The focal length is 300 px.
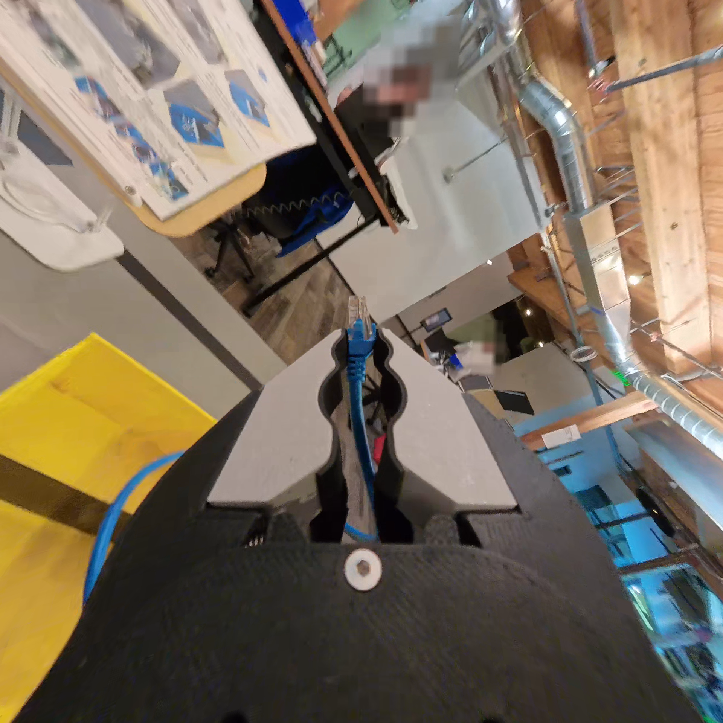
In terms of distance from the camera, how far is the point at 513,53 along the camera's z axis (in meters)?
2.678

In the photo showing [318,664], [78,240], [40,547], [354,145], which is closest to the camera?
[318,664]

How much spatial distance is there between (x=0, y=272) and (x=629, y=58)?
361.2 centimetres

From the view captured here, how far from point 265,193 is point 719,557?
311.86 inches

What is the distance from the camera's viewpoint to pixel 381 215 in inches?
68.37

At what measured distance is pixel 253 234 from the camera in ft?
7.944

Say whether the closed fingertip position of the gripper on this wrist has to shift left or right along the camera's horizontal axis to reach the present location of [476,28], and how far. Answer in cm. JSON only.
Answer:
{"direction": "right", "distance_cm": 97.1}

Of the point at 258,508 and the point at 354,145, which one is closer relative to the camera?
the point at 258,508

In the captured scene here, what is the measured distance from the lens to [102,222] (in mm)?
510

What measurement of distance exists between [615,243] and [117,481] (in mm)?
4041

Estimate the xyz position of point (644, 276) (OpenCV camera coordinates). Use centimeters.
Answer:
(344.5, -103.4, 369.3)

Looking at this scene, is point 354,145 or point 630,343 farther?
point 630,343

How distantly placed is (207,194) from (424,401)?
0.561 metres

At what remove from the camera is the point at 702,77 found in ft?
7.068

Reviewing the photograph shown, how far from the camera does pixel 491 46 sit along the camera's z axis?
248.3 cm

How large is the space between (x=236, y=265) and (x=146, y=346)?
197.8 centimetres

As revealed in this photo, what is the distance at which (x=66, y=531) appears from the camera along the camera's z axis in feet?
1.089

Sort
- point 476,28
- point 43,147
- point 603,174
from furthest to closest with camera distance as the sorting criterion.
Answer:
point 603,174, point 476,28, point 43,147

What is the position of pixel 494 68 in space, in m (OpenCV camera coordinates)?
(1.438, -3.172, 3.286)

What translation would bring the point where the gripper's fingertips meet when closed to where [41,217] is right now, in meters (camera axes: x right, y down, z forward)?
(-0.497, -0.208, 0.317)

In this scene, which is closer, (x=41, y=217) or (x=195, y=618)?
(x=195, y=618)

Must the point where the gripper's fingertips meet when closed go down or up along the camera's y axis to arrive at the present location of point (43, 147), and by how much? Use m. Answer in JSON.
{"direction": "up", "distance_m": 0.370}

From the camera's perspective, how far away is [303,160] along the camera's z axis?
198.7 cm

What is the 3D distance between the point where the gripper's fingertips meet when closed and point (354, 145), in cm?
177.4

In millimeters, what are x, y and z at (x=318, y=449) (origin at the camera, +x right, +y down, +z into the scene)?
(-11, 22, 75)

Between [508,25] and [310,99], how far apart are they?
1.892 m

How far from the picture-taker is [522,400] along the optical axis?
238.0cm
